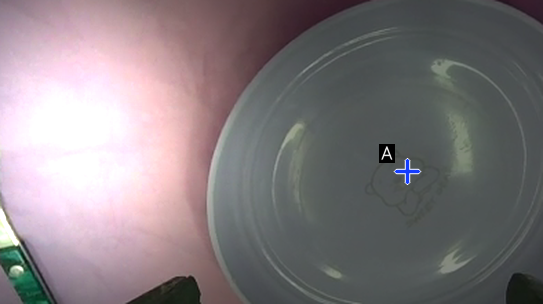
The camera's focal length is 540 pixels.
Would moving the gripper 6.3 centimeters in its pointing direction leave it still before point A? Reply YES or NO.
YES
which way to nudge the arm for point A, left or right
right
